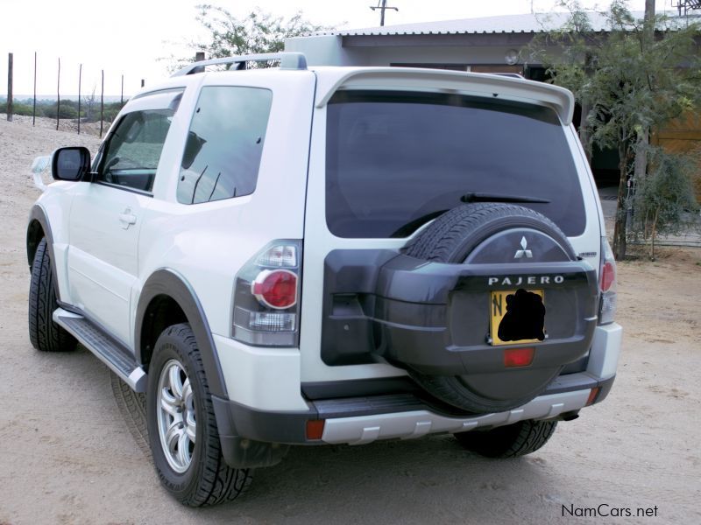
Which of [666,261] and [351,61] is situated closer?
[666,261]

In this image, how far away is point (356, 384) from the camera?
2971mm

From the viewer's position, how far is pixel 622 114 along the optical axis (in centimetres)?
1070

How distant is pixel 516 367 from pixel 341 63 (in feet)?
52.5

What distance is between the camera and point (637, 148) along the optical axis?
10922 mm

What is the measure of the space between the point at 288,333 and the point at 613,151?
2661cm

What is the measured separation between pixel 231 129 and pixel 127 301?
1158 millimetres

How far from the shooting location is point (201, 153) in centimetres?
354

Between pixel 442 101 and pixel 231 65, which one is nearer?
pixel 442 101

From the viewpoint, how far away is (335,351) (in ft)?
9.55

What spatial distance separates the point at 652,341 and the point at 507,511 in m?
3.96

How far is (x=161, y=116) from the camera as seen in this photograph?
13.3ft

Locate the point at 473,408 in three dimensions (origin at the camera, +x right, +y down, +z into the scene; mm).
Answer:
(461, 546, 2979)

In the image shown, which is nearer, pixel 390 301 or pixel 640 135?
pixel 390 301

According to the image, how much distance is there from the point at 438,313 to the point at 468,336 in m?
0.15

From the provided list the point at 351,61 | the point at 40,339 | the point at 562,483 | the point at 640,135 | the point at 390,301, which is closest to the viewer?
the point at 390,301

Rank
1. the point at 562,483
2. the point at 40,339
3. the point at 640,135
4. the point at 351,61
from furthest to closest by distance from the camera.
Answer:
the point at 351,61 > the point at 640,135 > the point at 40,339 > the point at 562,483

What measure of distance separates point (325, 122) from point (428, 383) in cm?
105

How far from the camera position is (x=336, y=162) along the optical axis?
3.00 metres

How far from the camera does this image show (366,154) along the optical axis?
3.07m

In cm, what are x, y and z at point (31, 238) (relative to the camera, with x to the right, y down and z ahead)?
(-238, -18, 594)

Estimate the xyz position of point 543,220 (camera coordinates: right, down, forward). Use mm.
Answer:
(737, -162, 3035)

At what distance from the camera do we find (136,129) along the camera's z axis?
4492 millimetres
